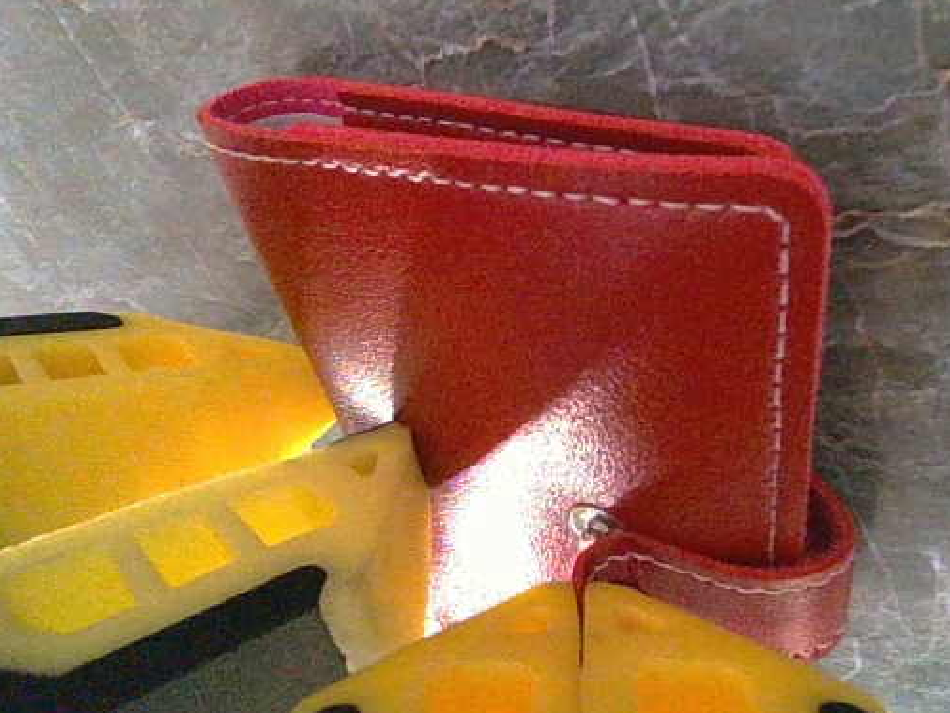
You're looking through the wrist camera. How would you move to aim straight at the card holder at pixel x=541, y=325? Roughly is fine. Go 1 centimetre left and 4 centimetres up.
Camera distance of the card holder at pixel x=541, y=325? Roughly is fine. The card holder at pixel x=541, y=325 sits about 8 centimetres away.
